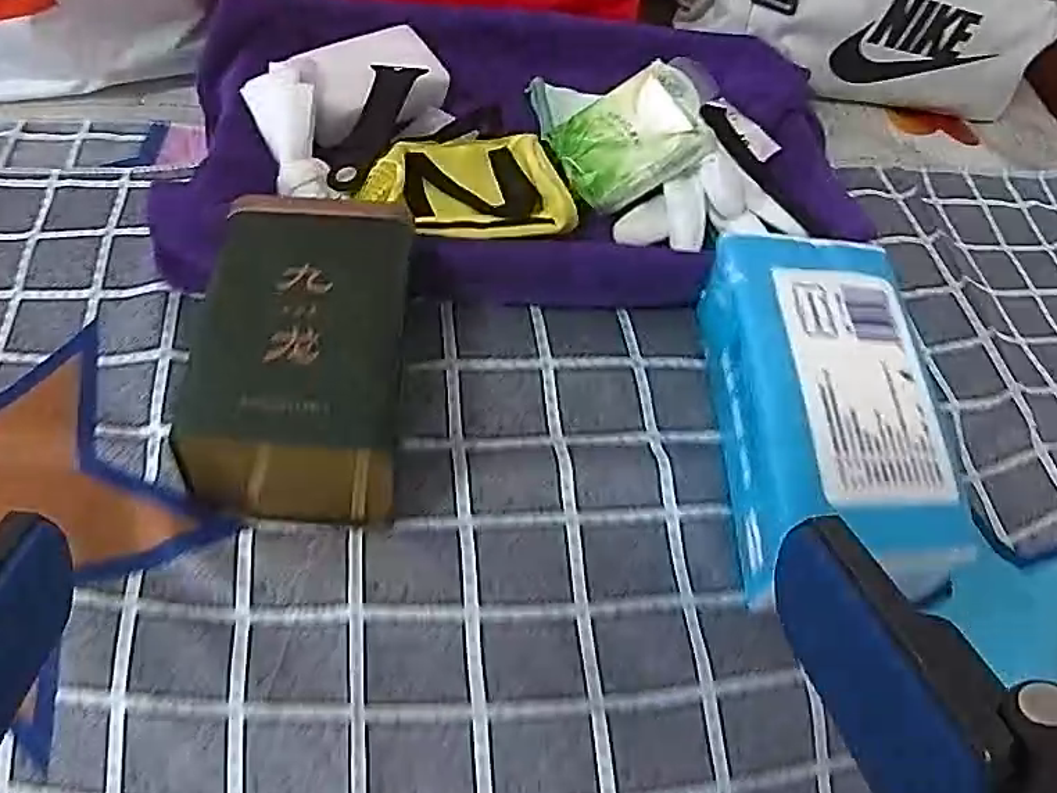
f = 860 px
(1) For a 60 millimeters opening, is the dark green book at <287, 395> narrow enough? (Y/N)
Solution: N
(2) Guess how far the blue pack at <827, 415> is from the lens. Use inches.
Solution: 11.9 inches or so.
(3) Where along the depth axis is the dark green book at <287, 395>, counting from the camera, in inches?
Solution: Maybe 11.4 inches.
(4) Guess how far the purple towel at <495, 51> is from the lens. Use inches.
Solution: That's 20.5 inches.
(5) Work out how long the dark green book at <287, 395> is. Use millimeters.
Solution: It's 129 millimeters long.
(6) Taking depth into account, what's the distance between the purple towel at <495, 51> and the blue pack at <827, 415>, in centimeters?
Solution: 31.3 centimeters
